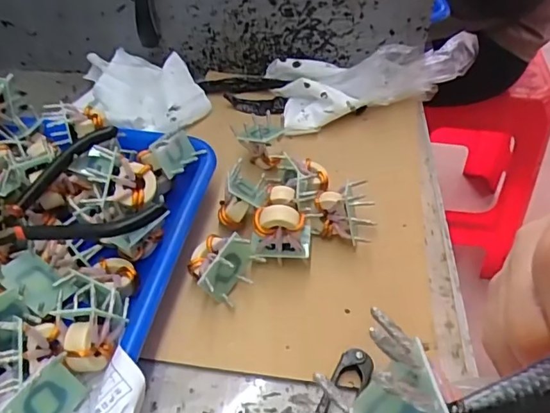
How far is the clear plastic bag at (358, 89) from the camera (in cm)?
46.3
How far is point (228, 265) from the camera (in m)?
0.30
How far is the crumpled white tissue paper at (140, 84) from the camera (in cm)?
45.0
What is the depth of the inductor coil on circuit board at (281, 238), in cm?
33.0
